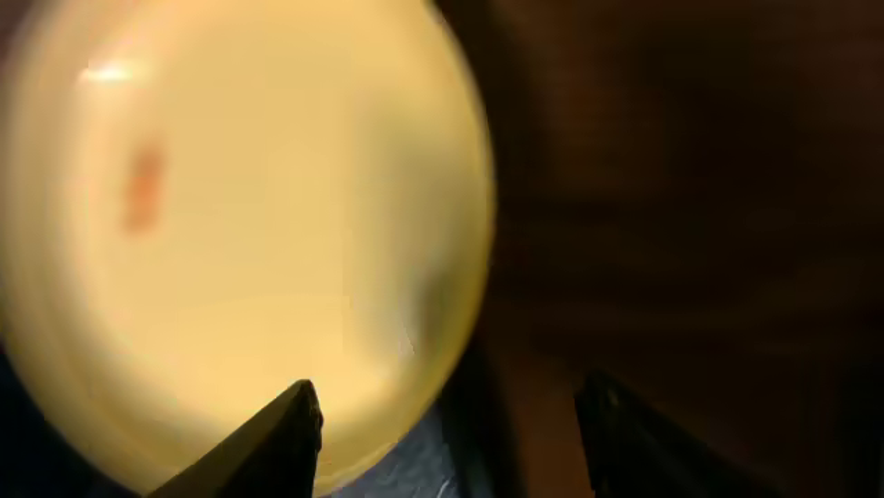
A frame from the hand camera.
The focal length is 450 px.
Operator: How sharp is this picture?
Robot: It is quite blurry, with soft edges and little fine detail.
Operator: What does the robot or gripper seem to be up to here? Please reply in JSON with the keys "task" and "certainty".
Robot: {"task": "moving near a pale round dish, perhaps to pick it up or handle it", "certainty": "low"}
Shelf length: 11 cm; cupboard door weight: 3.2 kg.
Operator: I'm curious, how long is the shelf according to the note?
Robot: The note says the shelf is 11 cm long.
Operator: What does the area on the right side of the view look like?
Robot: It is a very dark, brownish surface with few clear details.
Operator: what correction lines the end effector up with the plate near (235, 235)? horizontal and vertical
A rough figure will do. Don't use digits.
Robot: eight centimetres to the left; zero centimetres up
